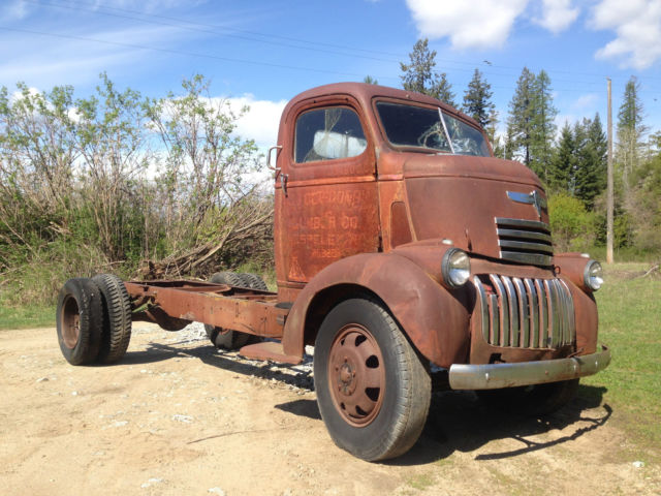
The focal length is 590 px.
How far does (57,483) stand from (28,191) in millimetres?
11879

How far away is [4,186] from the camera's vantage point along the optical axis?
13398 mm

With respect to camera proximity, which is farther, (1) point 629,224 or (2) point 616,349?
(1) point 629,224

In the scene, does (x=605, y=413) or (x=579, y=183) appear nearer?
(x=605, y=413)

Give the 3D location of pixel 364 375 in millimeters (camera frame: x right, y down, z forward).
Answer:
(202, 768, 3572)

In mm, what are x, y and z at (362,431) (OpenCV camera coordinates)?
(189, 1100, 3559)

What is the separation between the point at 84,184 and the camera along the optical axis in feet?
44.3

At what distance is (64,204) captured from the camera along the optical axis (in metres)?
13.5

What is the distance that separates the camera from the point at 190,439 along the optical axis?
3934 mm

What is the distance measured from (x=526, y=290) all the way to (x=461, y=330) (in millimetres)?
638

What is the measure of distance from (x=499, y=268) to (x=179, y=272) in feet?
34.7

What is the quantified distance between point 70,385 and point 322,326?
283 centimetres

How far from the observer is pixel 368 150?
4.28 meters

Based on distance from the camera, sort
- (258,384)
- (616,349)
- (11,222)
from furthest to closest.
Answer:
1. (11,222)
2. (616,349)
3. (258,384)

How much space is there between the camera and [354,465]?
351 centimetres

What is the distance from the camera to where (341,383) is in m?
3.75

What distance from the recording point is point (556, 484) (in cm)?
329

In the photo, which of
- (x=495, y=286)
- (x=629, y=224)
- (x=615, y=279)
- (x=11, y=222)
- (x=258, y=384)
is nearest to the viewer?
(x=495, y=286)

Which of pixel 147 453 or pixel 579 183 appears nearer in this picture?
pixel 147 453

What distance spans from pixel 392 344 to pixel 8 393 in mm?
3638

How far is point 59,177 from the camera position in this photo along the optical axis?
13.7 meters

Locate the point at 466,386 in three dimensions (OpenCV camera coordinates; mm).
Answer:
(731, 747, 3191)

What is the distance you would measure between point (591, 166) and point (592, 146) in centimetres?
703
